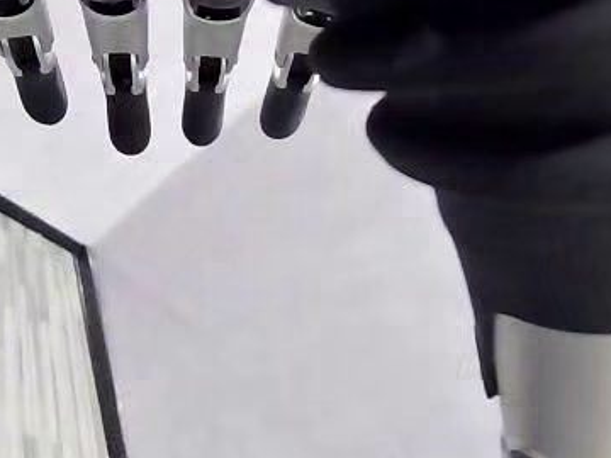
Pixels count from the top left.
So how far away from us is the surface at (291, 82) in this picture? 152 millimeters
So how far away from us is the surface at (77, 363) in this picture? 1059 millimeters
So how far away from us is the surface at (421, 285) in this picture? 947 millimeters
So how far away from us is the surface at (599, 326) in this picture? 110 millimeters
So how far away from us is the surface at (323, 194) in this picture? 1164 millimeters
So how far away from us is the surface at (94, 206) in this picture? 1329 millimeters
